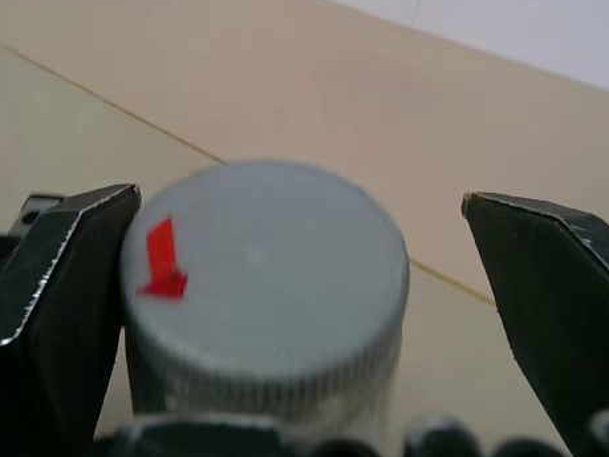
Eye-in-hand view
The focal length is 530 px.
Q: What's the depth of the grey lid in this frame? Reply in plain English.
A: The camera sees the grey lid at a depth of 3.0in.
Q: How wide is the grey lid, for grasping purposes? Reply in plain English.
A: The breadth of the grey lid is about 1.7in.
